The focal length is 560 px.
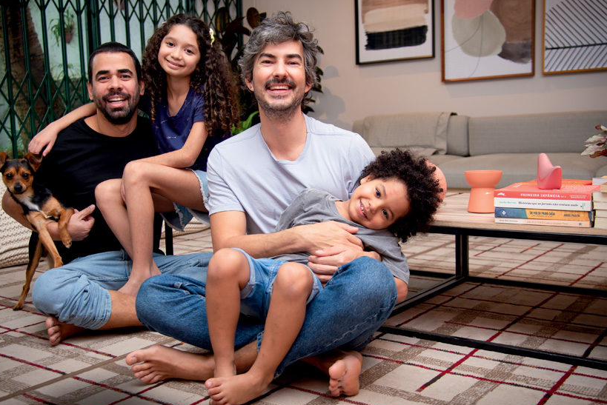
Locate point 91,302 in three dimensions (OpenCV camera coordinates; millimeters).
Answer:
(-668, 315, 1762)

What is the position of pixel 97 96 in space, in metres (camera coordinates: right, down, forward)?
(-0.75, -0.38, 2.01)

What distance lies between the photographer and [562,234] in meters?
1.51

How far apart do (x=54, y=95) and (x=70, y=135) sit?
2372 mm

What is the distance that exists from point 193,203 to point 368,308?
101 cm

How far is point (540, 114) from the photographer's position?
4.33 metres

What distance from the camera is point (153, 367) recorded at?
1.42 m

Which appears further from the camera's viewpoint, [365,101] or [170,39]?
[365,101]

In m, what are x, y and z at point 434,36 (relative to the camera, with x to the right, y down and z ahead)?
(1.14, -1.44, 4.90)

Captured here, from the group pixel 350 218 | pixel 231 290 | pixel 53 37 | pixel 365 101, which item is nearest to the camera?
pixel 231 290

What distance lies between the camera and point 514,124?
4385 millimetres

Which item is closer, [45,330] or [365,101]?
[45,330]

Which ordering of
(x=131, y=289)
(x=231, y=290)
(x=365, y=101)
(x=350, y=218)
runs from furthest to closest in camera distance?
(x=365, y=101), (x=131, y=289), (x=350, y=218), (x=231, y=290)

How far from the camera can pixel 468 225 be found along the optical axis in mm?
1619

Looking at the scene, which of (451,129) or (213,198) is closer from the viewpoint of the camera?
(213,198)

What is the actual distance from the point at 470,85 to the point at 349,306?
3960 millimetres

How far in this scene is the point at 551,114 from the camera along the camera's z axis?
14.1 feet

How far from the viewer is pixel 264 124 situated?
5.46 feet

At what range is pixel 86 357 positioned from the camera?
165cm

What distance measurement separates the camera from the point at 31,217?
1933 mm

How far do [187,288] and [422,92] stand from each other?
400 centimetres

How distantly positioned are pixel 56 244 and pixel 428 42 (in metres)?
3.83

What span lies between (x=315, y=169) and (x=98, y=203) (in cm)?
81
